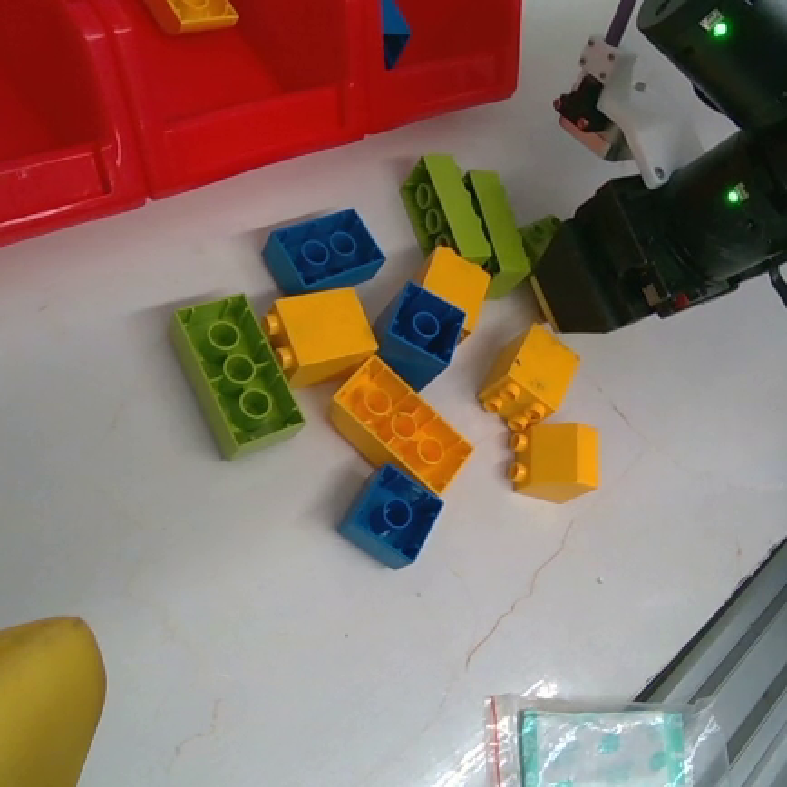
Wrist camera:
Name the object, the small blue brick at column 323, row 252 or the orange-yellow brick at column 392, row 425, that is farther from the gripper's fingertips.
=> The small blue brick.
Which sideways direction is toward the long lime green brick at column 218, row 341 for the gripper, left or right?
=> Left.
